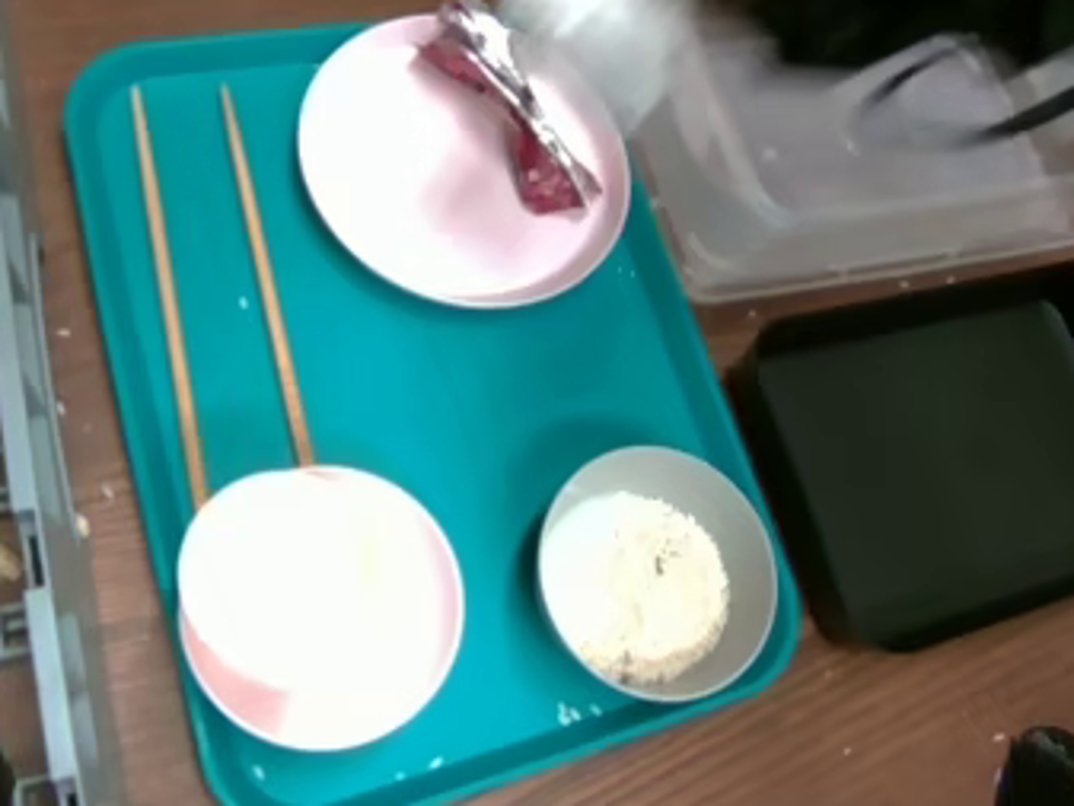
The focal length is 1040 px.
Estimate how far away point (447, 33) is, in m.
0.563
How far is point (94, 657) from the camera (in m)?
0.435
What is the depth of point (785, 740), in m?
0.525
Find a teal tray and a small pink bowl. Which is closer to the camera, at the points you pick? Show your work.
Teal tray: pixel (463, 399), depth ≈ 54.1 cm
Small pink bowl: pixel (345, 715), depth ≈ 43.0 cm
Depths: 43.0 < 54.1
Closer to the camera: small pink bowl
